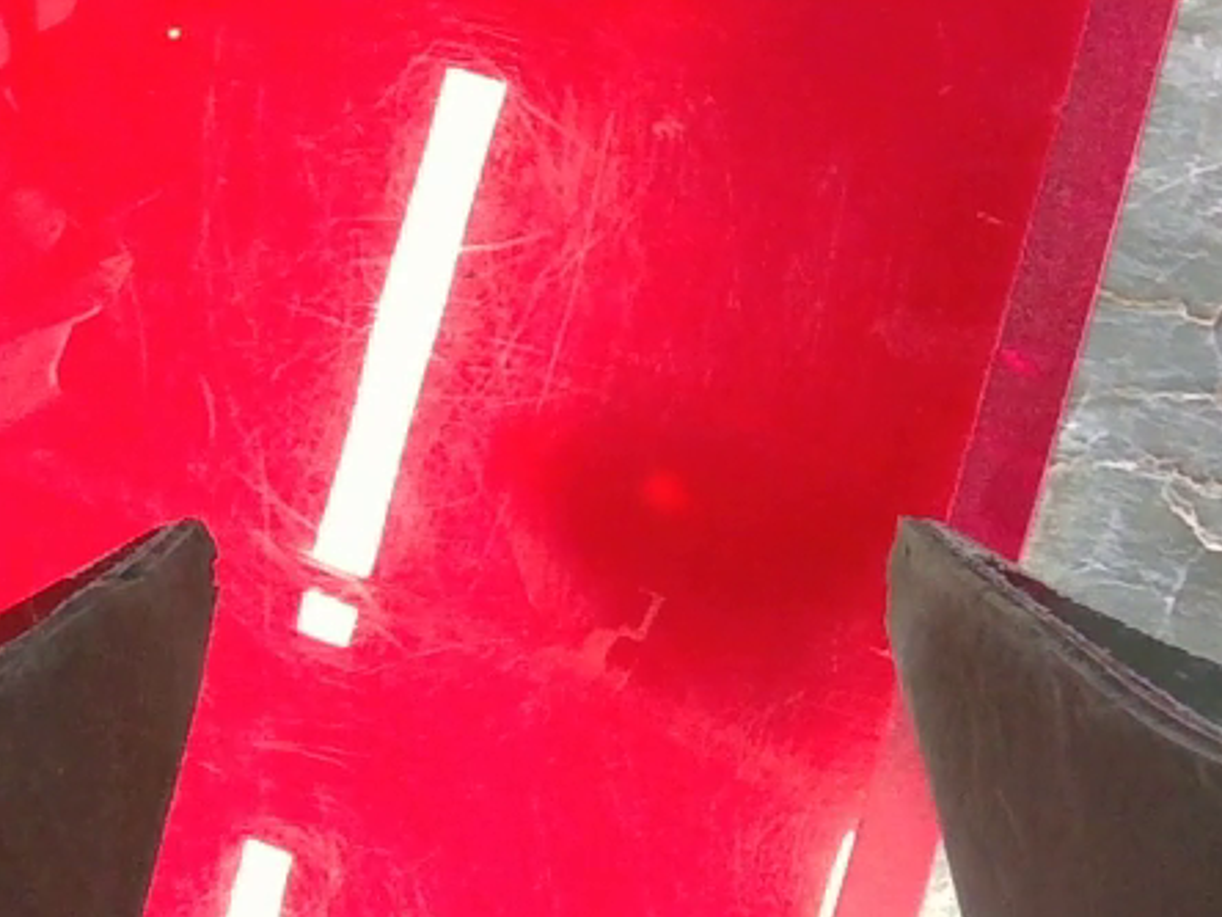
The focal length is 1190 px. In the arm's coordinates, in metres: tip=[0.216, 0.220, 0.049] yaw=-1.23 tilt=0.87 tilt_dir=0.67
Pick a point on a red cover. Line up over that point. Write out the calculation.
Red cover: pixel (394, 122)
Where the gripper would land: (640, 500)
Gap right in the picture: about -0.040 m
Gap up in the picture: about 0.060 m
Picture right, in the arm's axes = (cos(yaw), sin(yaw)) = (cos(-1.23), sin(-1.23)) = (0.334, -0.942)
Picture up, in the arm's axes = (-sin(yaw), cos(yaw)) = (0.942, 0.334)
Move = gap right * picture right + gap up * picture up = -0.040 * (0.334, -0.942) + 0.060 * (0.942, 0.334) = (0.043, 0.058) m
New position = tip + move = (0.216, 0.220) + (0.043, 0.058) = (0.259, 0.278) m
Length of the move = sqrt(0.043^2 + 0.058^2) = 0.072 m
Lined up to begin with (within 0.02 m)? 0.072 >= 0.02, so no
